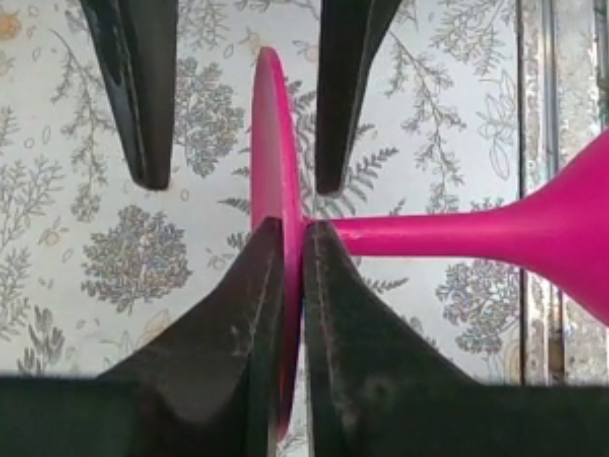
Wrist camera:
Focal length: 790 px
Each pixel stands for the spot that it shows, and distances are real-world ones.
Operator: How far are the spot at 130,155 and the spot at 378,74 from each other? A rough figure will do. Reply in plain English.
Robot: A string stretched from the spot at 130,155 to the spot at 378,74 would measure 0.31 meters.
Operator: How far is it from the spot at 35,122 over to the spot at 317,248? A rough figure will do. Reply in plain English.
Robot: Between the spot at 35,122 and the spot at 317,248, the distance is 0.39 meters.
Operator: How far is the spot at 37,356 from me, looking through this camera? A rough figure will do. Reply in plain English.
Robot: Seen from the camera, the spot at 37,356 lies at a depth of 0.44 meters.
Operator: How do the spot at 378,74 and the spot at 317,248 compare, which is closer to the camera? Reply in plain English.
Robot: Of the spot at 378,74 and the spot at 317,248, nearest the camera position is the spot at 317,248.
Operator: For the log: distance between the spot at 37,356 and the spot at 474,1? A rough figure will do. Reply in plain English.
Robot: The distance separating the spot at 37,356 and the spot at 474,1 is roughly 0.32 meters.
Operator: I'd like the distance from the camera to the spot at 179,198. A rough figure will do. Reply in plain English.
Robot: The spot at 179,198 appears at a camera distance of 0.45 meters.
